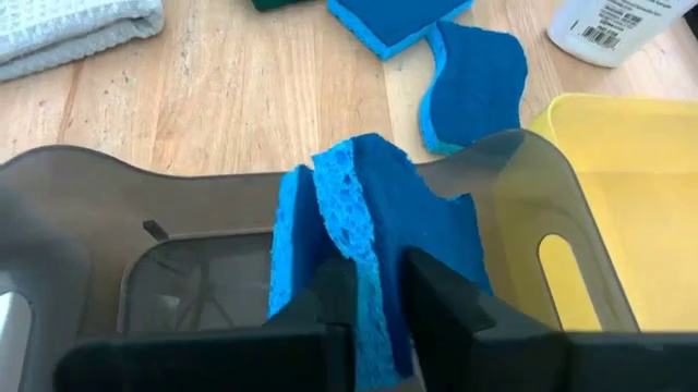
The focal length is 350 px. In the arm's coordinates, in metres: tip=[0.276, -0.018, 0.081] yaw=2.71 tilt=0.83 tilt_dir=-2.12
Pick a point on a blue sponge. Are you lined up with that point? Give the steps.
Blue sponge: at (382, 207)
Spot straight below the gripper: (384, 259)
Offset right in the picture ≈ -0.005 m
Offset up in the picture ≈ 0.008 m
Picture right, in the arm's axes = (cos(yaw), sin(yaw)) = (cos(2.71), sin(2.71)) = (-0.908, 0.418)
Picture up, in the arm's axes = (-sin(yaw), cos(yaw)) = (-0.418, -0.908)
Move = offset right × picture right + offset up × picture up = -0.005 × (-0.908, 0.418) + 0.008 × (-0.418, -0.908) = (0.001, -0.009) m
Goal = tip + move = (0.276, -0.018) + (0.001, -0.009) = (0.277, -0.027) m
Distance to move = √(0.001² + (-0.009)²) = 0.009 m
Lined up (within 0.02 m)? 0.009 < 0.02, so yes
